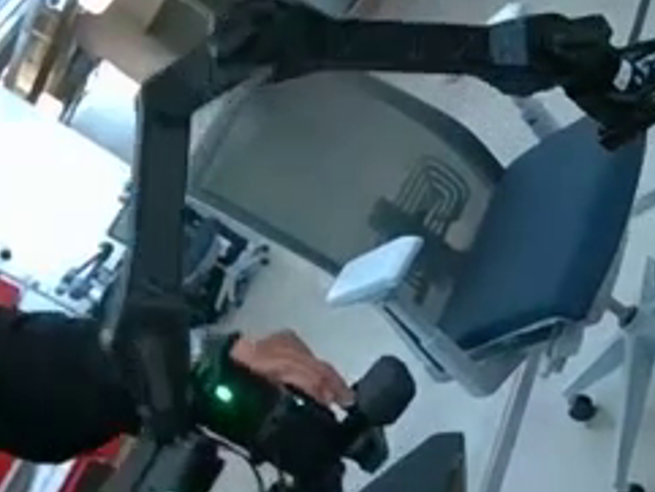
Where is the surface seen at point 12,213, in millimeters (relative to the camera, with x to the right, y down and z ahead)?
(-1745, -168, 5422)

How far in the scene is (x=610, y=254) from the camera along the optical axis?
1.466m

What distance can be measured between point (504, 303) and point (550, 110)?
18.87 inches

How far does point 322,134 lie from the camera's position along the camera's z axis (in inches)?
72.71

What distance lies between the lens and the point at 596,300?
4.749 ft

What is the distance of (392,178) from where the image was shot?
1880 mm

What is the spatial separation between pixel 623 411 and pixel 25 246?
14.164 ft

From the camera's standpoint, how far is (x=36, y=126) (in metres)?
5.543

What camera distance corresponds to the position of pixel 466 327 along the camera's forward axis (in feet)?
5.491

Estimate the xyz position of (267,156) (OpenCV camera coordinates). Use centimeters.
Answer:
(-10.8, -17.3, 179.8)

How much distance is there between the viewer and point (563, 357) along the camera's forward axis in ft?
5.287

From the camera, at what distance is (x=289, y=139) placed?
182.2 centimetres

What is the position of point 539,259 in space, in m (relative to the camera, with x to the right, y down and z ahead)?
(0.382, 0.024, 1.548)

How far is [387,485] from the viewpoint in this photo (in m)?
0.086
